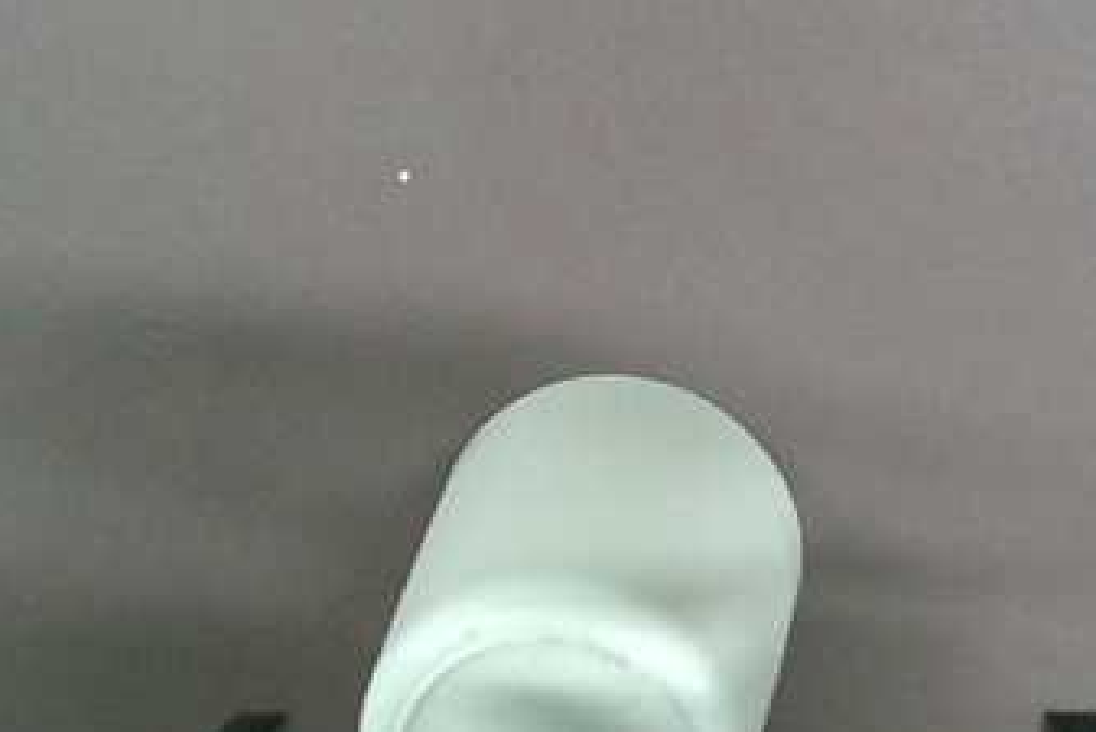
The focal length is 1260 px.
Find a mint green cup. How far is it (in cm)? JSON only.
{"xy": [590, 649], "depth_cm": 16.2}
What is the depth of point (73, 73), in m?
0.25
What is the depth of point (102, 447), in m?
0.26
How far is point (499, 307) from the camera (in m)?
0.26
